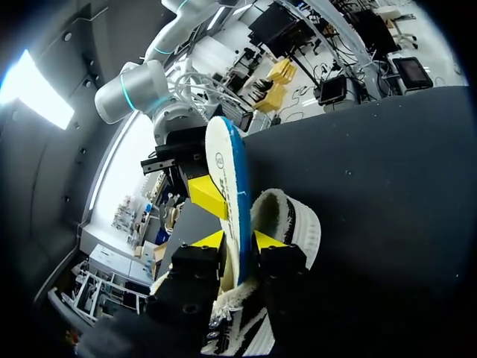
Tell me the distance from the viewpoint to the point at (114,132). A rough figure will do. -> 337 centimeters
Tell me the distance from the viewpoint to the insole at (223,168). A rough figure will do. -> 11 centimeters
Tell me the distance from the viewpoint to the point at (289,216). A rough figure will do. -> 11 centimeters
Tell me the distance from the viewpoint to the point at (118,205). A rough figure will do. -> 358 centimeters
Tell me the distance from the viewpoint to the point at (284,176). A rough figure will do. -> 22 centimeters
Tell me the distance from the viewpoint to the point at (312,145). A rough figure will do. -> 20 centimeters
